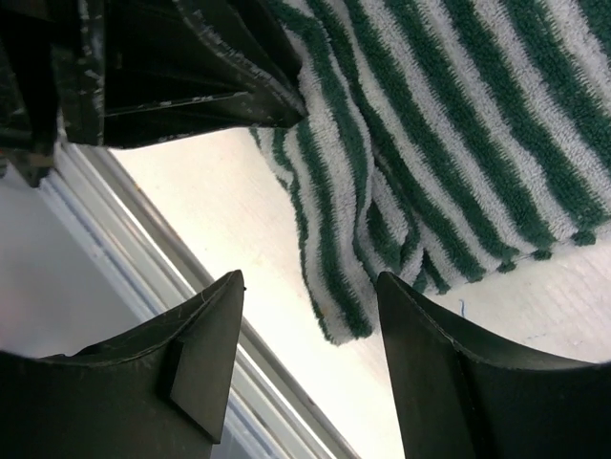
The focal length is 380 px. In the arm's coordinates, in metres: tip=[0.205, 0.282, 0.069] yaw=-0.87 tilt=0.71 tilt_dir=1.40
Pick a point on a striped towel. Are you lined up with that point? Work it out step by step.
Striped towel: at (446, 162)
Where the gripper would land, going straight down: (311, 279)
Error right in the picture ≈ 0.041 m
Error up in the picture ≈ 0.045 m
Picture right, in the arm's axes = (cos(yaw), sin(yaw)) = (cos(-0.87), sin(-0.87)) = (0.645, -0.764)
Picture up, in the arm's axes = (-sin(yaw), cos(yaw)) = (0.764, 0.645)
Move = error right × picture right + error up × picture up = 0.041 × (0.645, -0.764) + 0.045 × (0.764, 0.645) = (0.061, -0.002) m
Target = tip + move = (0.205, 0.282) + (0.061, -0.002) = (0.266, 0.280) m
Length of the move = √(0.061² + (-0.002)²) = 0.061 m
Lined up (within 0.02 m)? 0.061 ≥ 0.02, so no
